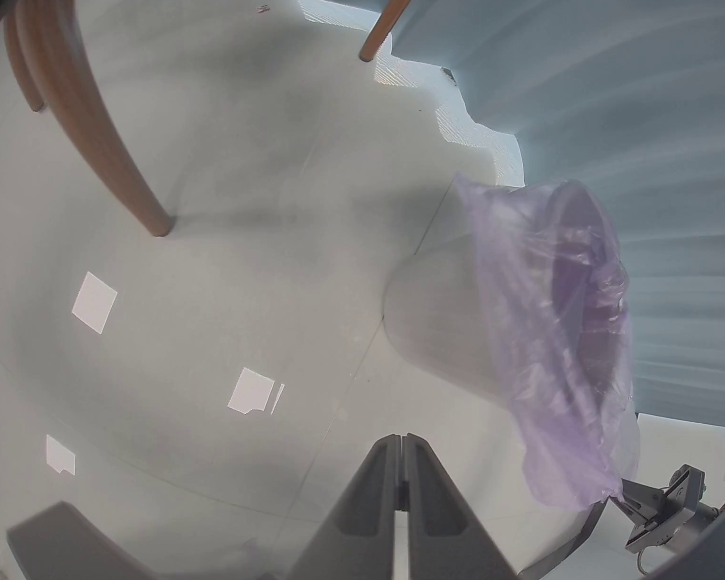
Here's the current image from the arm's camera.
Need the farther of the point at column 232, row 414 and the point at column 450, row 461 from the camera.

The point at column 450, row 461 sits farther back.

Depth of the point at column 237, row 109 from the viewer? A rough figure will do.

It's roughly 278 mm from the lens.

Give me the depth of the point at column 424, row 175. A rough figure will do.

I'd estimate 388 mm.

